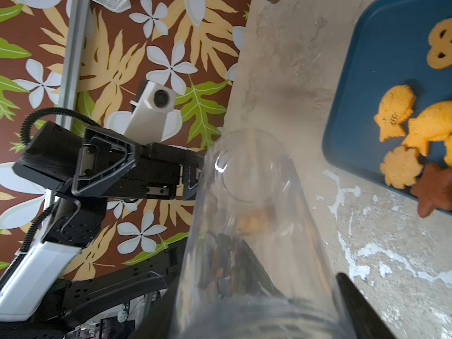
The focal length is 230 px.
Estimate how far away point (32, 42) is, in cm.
52.8
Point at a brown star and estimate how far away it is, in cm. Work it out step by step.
Position in the image: (433, 188)
Edge pixels: (431, 212), (437, 165)
Span in the image = sqrt((437 - 431)^2 + (212 - 165)^2) = 47 px
Actual span: about 4.3 cm
Distance from the camera = focal length * actual span / span in the image = 230 * 4.3 / 47 = 21.0 cm
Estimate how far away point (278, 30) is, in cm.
54.6
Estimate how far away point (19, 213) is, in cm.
59.0
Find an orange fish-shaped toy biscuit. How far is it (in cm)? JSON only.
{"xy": [440, 119], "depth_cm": 22.9}
